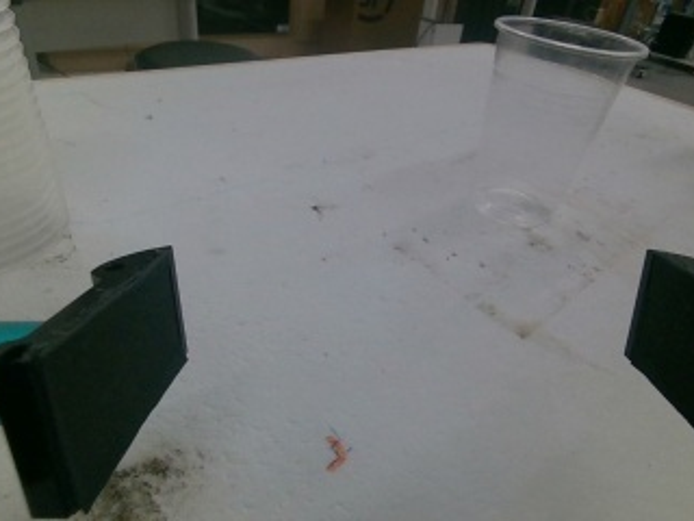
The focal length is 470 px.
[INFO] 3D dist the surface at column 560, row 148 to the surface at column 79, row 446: 23.4 cm
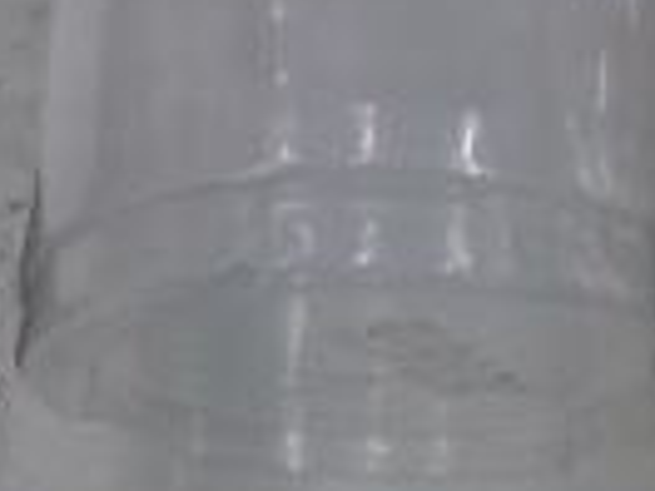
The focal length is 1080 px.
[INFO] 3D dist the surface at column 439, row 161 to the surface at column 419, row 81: 0.7 cm
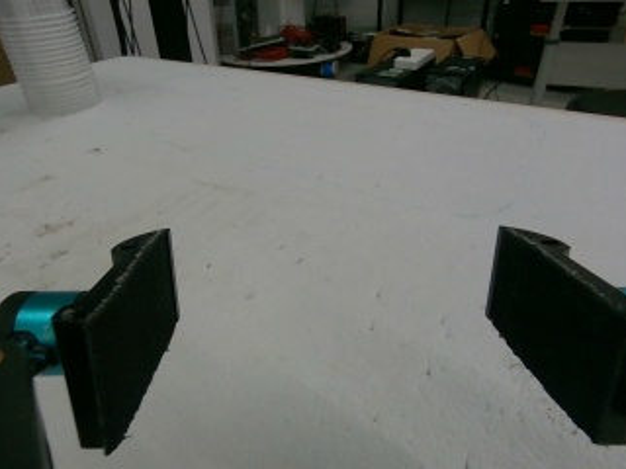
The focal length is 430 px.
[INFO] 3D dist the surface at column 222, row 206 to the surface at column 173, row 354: 11.1 cm
